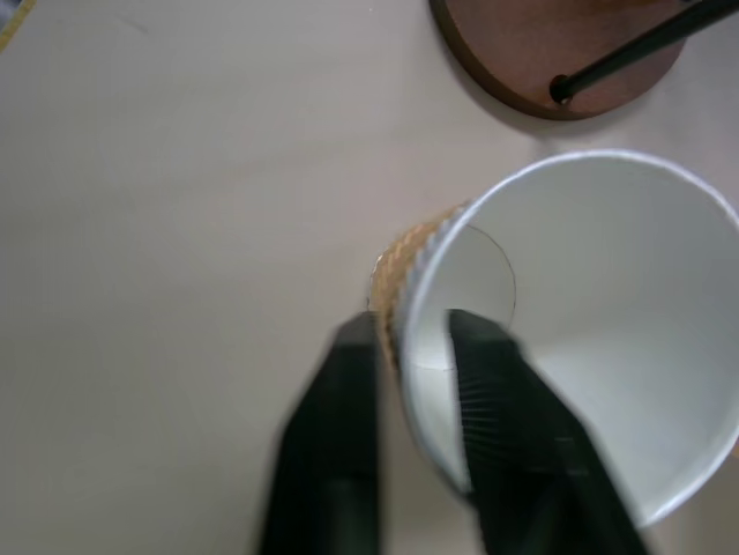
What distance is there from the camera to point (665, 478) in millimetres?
95

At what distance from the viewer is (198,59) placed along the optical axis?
0.148 m

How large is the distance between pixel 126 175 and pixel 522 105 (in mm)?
143

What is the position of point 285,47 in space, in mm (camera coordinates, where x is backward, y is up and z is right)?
(-153, 78, -27)

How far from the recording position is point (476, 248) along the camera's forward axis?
16.6 cm

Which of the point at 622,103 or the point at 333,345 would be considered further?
the point at 622,103

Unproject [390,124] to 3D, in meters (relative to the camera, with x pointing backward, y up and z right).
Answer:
(-0.165, 0.056, 0.010)

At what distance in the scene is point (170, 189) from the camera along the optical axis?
0.148 metres

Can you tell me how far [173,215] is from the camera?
14.9 centimetres

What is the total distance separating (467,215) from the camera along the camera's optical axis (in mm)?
94

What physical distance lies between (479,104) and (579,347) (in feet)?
0.315

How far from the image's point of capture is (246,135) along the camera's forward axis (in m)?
0.153

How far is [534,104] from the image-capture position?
170 mm

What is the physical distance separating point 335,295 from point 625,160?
10.3 cm

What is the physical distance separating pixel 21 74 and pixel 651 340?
196 mm

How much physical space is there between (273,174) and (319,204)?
0.019 metres

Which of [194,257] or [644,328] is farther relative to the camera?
[194,257]

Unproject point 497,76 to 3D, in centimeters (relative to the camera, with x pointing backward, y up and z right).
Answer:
(-16.4, 7.3, 4.8)

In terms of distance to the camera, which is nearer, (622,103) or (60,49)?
(60,49)

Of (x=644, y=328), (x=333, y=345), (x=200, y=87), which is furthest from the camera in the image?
(x=200, y=87)

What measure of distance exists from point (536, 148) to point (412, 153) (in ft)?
0.172

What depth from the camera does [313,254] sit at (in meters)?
0.161

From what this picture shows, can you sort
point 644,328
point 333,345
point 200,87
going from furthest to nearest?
point 200,87
point 644,328
point 333,345
